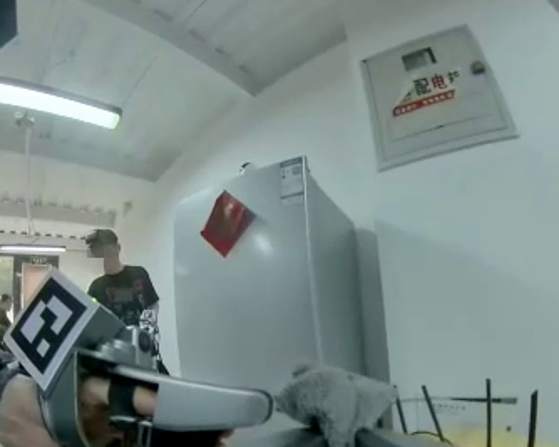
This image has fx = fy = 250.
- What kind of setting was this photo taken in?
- It was taken indoors, in a room with white walls.
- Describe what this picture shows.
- A gripper with a black and white square marker is held near a fuzzy grey item, with a tall pale appliance, a wall-mounted panel and a person in a cap behind it.
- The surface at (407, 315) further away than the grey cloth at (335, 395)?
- yep
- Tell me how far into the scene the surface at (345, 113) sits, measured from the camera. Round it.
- 1.34 m
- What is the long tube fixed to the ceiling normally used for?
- Lighting the room
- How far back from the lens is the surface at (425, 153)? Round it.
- 0.77 m
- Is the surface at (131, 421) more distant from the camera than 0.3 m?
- nope
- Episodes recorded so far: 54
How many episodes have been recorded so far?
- So far, 54 episodes have been recorded.
